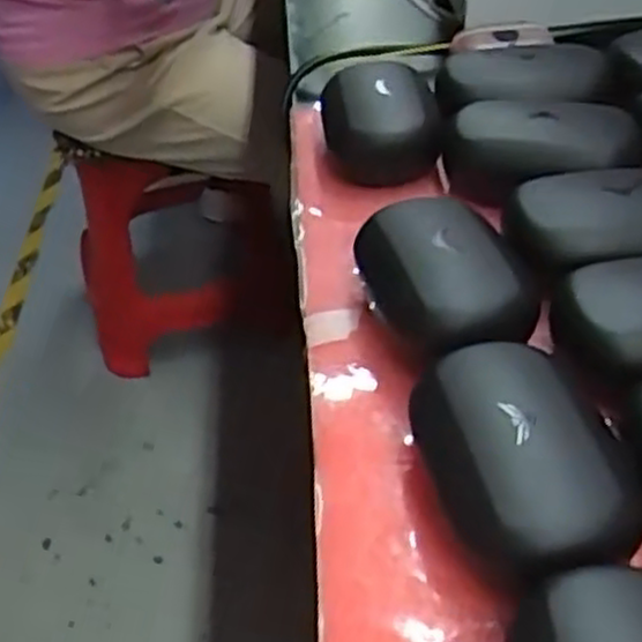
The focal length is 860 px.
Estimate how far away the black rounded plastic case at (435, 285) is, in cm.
33.6
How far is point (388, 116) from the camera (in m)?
0.427
